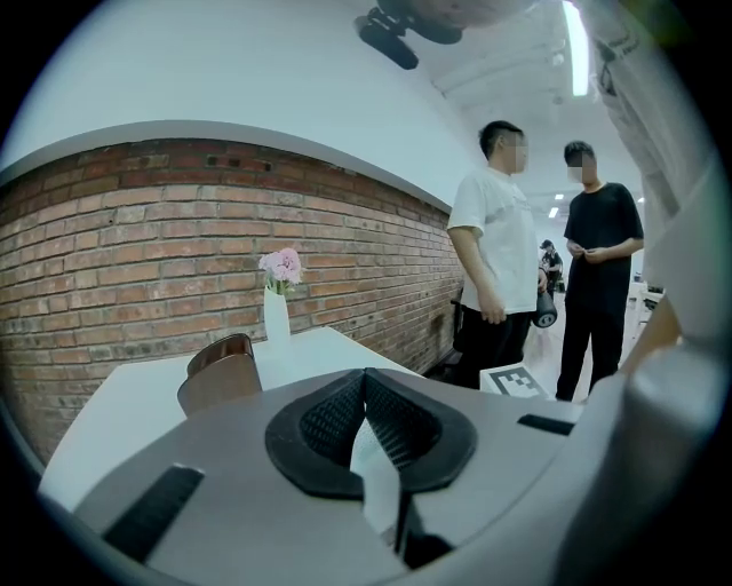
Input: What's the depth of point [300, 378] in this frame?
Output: About 35.3 centimeters.
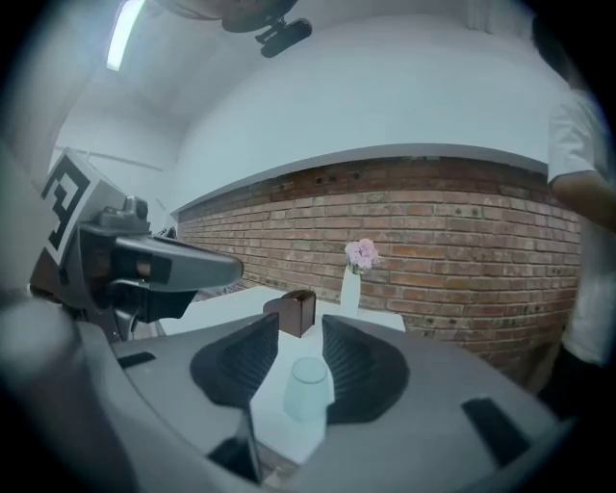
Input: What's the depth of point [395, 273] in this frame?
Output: About 52.8 centimeters.
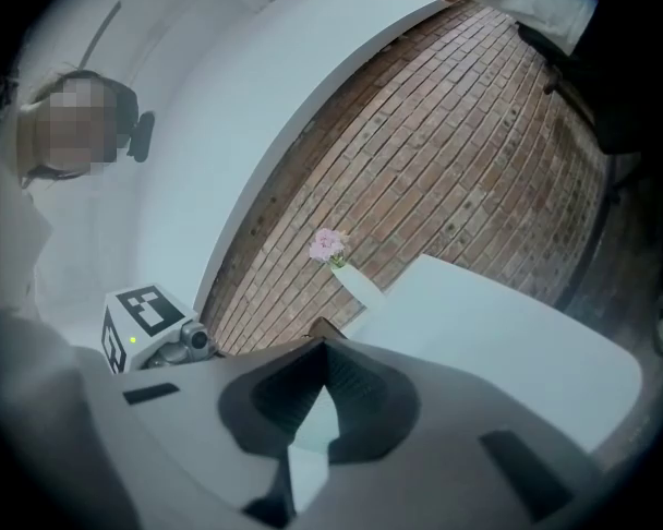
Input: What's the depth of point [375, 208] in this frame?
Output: About 55.3 centimeters.
